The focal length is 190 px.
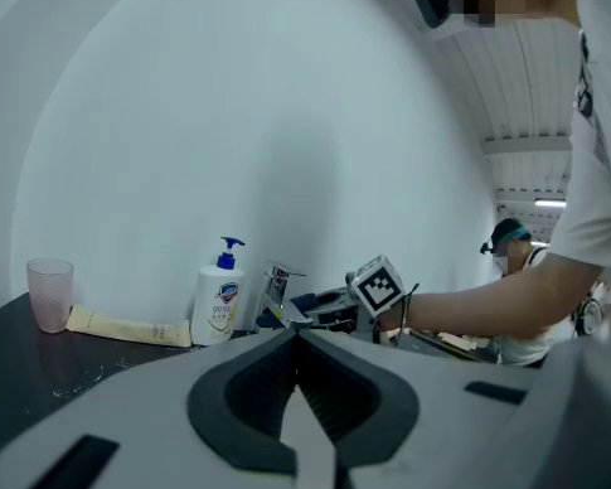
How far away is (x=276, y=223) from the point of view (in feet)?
1.433

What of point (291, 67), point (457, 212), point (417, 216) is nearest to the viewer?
point (291, 67)

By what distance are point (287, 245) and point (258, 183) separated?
162mm

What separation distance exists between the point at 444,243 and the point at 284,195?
1114mm

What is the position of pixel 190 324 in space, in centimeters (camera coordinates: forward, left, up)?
(29.7, 20.4, -14.7)

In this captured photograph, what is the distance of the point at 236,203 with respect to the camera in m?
0.379

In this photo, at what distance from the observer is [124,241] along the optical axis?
0.874 ft

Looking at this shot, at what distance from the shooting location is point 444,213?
39.80 inches

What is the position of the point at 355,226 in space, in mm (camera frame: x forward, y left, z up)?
(582, -157, 56)

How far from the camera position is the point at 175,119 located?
28.1 cm

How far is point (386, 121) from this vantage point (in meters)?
0.623

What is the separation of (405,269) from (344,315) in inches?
23.85

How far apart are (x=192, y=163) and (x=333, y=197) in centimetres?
36.2

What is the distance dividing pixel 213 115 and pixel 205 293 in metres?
0.354

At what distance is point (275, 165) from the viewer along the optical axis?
1.359ft

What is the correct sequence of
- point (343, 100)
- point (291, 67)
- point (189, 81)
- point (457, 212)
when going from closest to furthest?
point (189, 81), point (291, 67), point (343, 100), point (457, 212)

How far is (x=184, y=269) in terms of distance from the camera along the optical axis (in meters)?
0.337

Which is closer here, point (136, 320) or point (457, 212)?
point (136, 320)

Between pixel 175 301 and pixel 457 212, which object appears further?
pixel 457 212

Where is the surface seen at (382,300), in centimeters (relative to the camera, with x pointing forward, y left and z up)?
(28.4, -12.0, -8.8)

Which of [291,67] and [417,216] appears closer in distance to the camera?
[291,67]

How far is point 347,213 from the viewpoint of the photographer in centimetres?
55.4

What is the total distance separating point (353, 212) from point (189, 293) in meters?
0.484
